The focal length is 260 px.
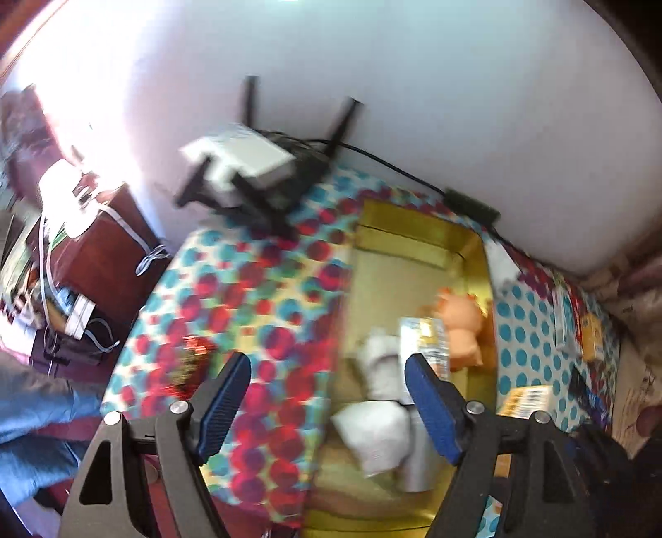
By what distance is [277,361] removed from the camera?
0.741ft

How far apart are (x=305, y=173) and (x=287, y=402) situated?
261 millimetres

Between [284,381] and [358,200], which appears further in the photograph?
[358,200]

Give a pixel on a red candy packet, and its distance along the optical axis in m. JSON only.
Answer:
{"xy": [190, 360], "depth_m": 0.197}

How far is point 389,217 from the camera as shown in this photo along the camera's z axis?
27.7 centimetres

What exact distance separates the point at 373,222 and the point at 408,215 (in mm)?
43

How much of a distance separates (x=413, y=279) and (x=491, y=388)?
15.0cm

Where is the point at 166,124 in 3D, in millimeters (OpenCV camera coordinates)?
(-331, -331, 370)

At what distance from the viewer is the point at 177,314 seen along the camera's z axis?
0.756ft

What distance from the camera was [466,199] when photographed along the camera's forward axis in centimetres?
33.2

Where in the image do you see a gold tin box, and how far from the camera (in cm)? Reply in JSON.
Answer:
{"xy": [418, 235], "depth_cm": 29.4}

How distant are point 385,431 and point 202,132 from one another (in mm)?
530

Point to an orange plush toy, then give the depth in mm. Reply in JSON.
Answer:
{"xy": [464, 326], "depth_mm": 214}

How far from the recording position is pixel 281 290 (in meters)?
0.258

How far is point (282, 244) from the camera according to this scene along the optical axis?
28.3cm

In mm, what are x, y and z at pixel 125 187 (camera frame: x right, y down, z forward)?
(-644, -311, 574)

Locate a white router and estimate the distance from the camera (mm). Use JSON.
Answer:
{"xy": [248, 166], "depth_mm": 244}

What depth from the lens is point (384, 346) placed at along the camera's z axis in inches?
7.95

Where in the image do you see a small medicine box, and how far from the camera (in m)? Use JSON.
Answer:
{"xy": [425, 335], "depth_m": 0.203}

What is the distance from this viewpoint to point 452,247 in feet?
0.965

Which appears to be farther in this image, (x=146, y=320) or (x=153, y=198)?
(x=153, y=198)

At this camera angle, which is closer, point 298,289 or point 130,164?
point 298,289
